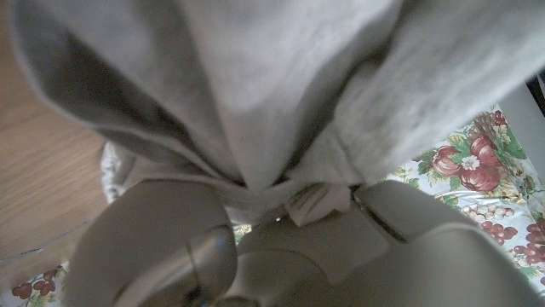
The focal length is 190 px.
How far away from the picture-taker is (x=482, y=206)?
53.0cm

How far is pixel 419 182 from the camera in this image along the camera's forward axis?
1.859ft

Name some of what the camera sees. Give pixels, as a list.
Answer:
- grey cloth (281, 94)

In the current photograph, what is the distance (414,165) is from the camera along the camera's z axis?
0.570 meters

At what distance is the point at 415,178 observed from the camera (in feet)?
1.860

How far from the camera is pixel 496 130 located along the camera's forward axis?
570 mm

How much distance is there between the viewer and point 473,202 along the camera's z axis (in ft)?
1.765

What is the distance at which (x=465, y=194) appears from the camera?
0.544 metres
